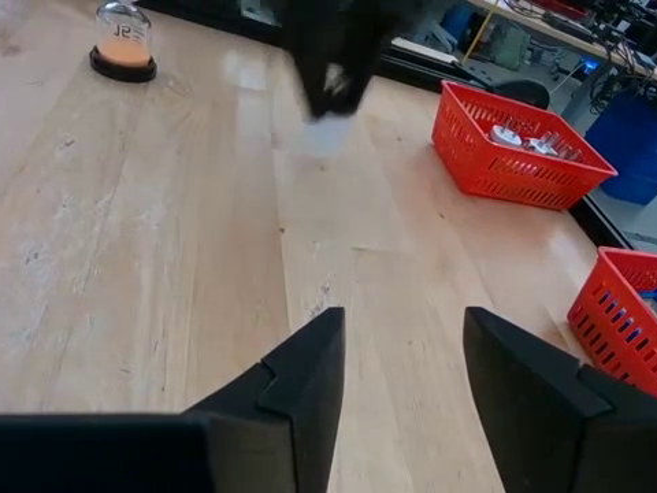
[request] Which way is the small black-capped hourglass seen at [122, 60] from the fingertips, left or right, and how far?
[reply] Left: 19.1 centimeters.
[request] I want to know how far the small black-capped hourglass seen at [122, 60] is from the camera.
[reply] About 33.0 centimeters.
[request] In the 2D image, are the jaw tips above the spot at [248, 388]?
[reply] Yes.
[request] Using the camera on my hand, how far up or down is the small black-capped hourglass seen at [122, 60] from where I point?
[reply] Up: 7.1 centimeters.
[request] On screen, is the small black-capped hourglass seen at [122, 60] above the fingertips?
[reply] Yes.
